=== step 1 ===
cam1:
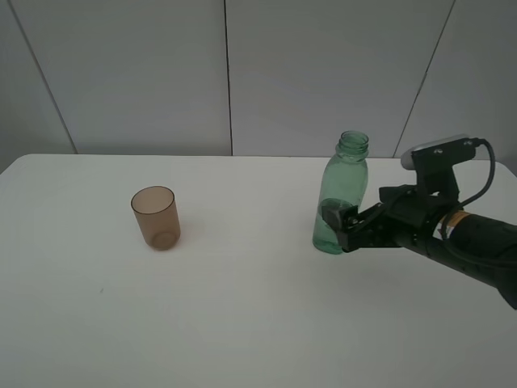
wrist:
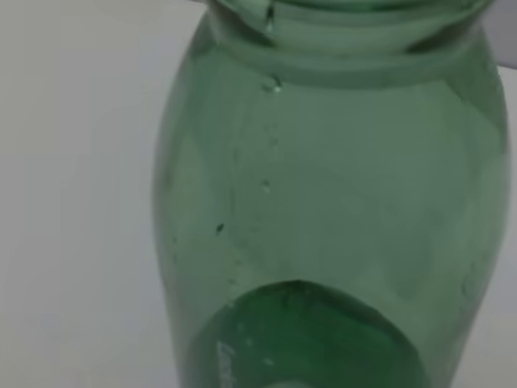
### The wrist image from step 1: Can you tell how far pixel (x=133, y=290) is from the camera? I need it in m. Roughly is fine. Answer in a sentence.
Pixel (x=133, y=290) sits about 0.32 m away.

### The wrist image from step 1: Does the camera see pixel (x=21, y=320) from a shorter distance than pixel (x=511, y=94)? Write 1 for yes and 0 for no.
1

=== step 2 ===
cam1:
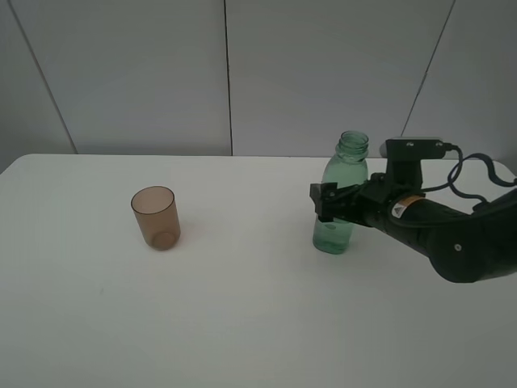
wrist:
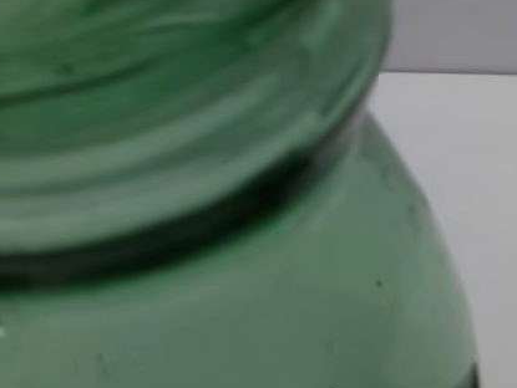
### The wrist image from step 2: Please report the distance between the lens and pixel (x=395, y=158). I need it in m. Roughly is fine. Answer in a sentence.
I'd say 0.35 m.

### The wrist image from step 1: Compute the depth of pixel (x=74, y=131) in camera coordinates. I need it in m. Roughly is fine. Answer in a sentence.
I'd say 0.40 m.

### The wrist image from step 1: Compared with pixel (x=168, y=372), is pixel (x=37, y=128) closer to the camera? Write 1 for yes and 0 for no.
0

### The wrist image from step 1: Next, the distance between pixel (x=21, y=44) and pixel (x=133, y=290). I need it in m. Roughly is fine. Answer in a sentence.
That's roughly 0.20 m.

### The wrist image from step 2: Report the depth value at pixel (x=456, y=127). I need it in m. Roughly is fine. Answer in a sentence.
It's 0.38 m away.

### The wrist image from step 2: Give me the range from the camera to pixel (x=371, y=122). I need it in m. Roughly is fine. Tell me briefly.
Roughly 0.37 m.

